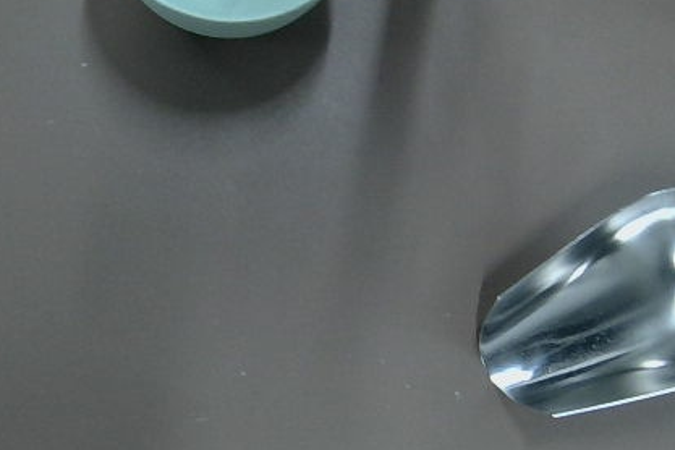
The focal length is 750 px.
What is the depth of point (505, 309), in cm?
38.1
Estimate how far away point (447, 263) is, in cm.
40.0
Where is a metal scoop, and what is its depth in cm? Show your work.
Position in the image: (648, 308)
Edge pixels: (605, 219), (648, 397)
Span in the image = √((648 - 605)² + (397 - 219)²) = 183 px
Real span ≈ 9.1 cm
Depth = focal length × real span / span in the image = 750 × 9.1 / 183 = 37.3 cm
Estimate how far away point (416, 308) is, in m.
0.397
